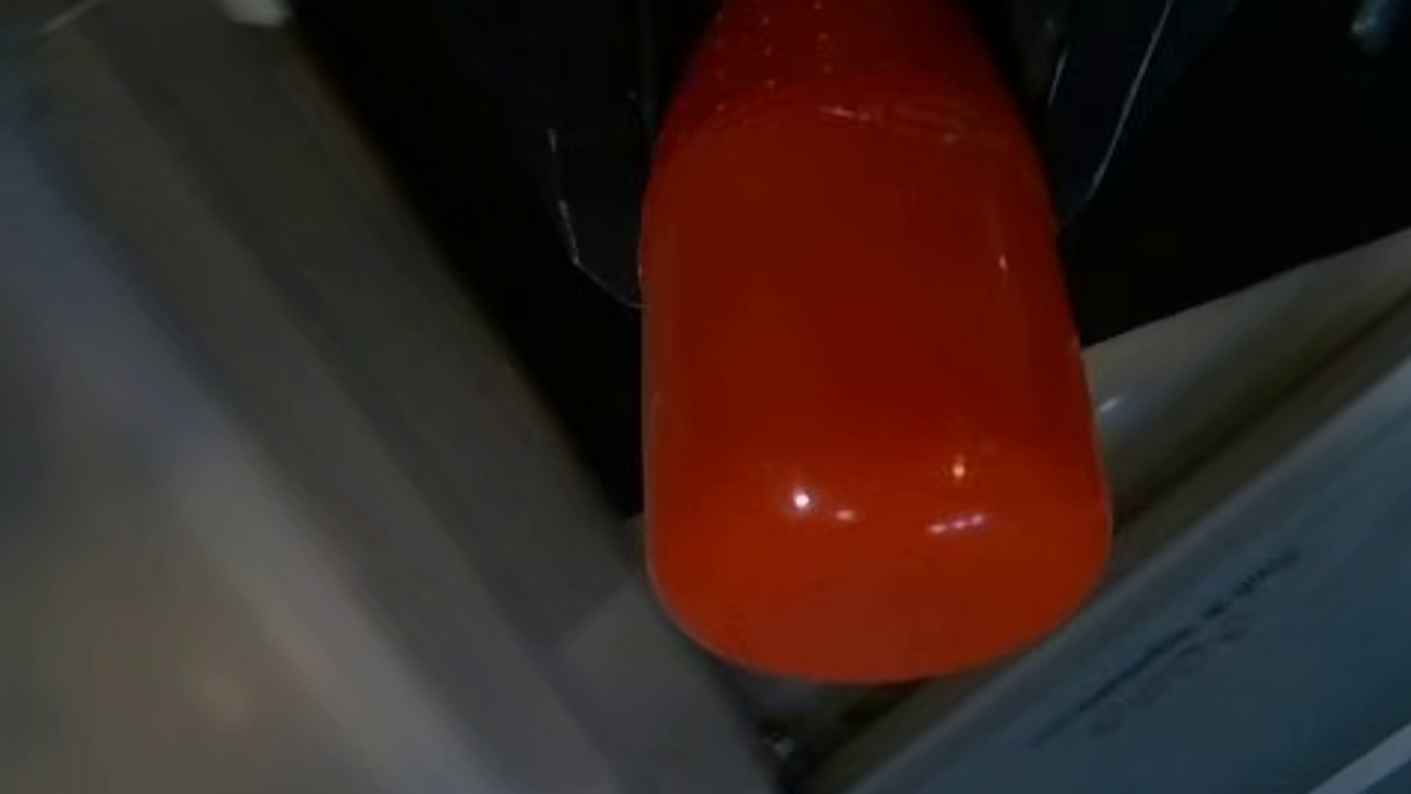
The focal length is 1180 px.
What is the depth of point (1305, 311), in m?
0.660
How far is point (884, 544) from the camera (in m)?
0.062
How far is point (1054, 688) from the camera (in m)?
0.628
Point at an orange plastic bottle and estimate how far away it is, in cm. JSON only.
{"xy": [881, 502], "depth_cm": 6.1}
